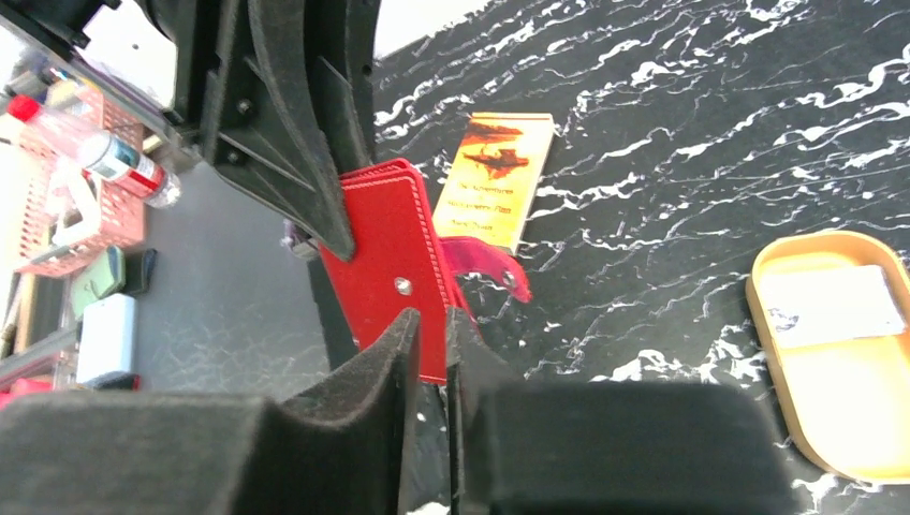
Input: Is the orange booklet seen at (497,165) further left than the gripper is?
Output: no
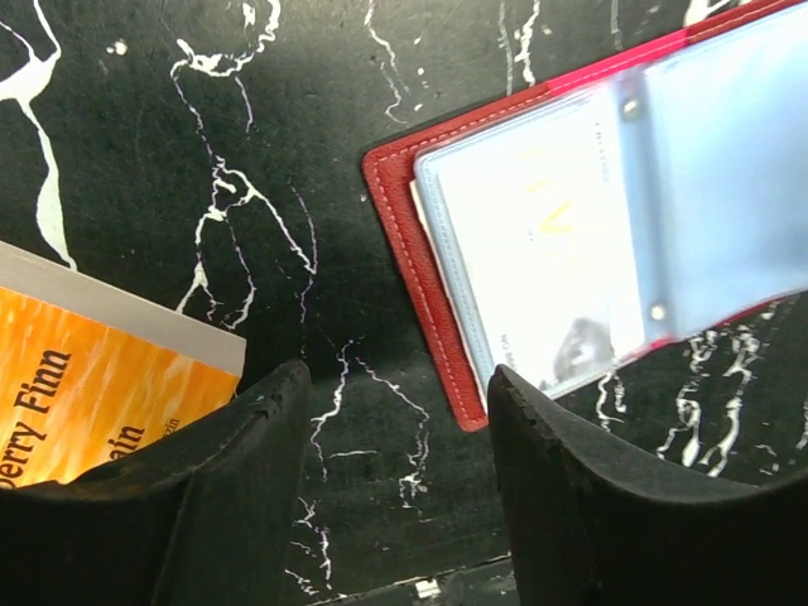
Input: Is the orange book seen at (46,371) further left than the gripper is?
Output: yes
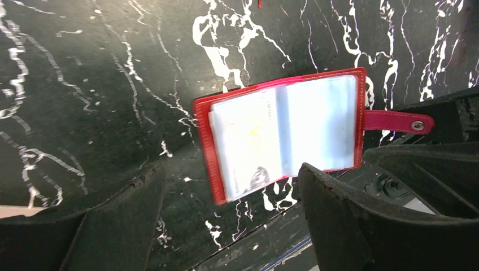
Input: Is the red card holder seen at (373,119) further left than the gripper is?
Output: no
